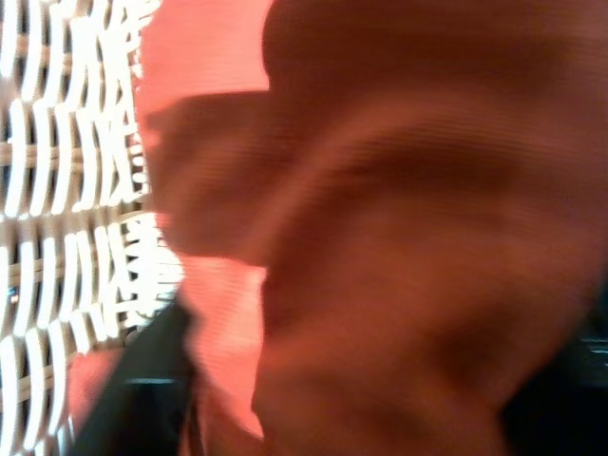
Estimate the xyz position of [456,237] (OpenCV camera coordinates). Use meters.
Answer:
(0.034, 0.001, 0.082)

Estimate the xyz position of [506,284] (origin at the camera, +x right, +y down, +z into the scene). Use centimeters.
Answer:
(4.3, 1.1, 7.8)

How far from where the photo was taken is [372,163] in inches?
3.35

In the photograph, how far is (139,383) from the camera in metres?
0.08

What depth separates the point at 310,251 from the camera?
0.286ft

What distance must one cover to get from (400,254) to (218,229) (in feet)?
0.14

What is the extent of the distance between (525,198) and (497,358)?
35 mm

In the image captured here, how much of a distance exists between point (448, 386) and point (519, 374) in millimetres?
14

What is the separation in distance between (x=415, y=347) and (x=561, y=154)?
2.03 inches

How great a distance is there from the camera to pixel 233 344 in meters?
0.09

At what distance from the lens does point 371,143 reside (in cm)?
8.5

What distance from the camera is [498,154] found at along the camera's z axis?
3.17 inches

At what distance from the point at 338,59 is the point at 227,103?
0.094ft

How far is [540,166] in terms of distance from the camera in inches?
3.11

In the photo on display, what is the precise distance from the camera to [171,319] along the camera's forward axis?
92 millimetres

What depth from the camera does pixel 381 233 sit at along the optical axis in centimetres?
8.6

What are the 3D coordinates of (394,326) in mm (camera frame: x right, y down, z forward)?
(19, 20, 78)

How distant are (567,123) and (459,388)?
0.06m
